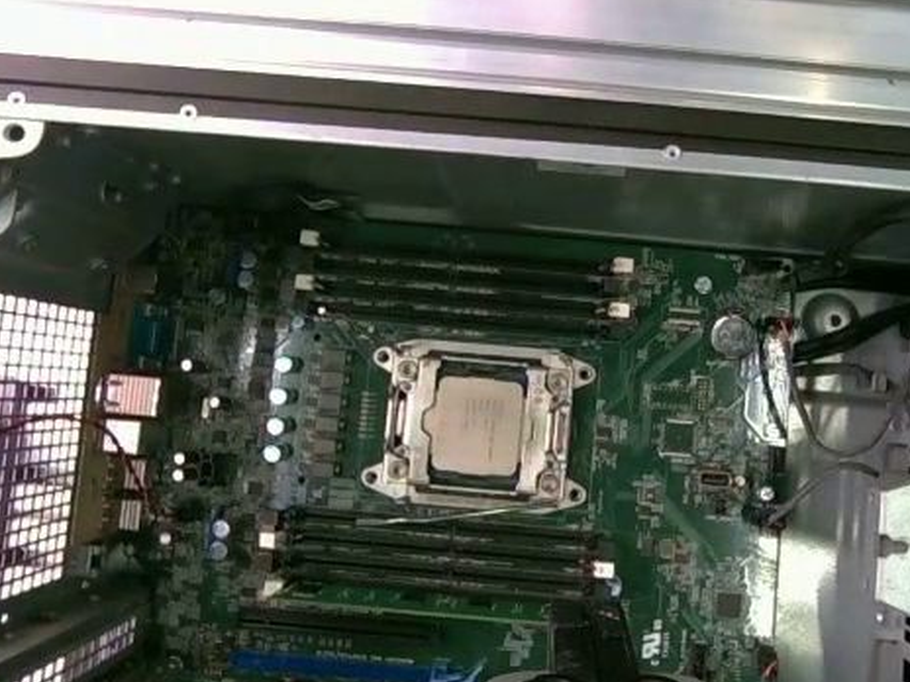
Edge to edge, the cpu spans 4.5 centimeters.
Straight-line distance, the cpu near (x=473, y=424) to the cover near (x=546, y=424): 3.3 centimeters.
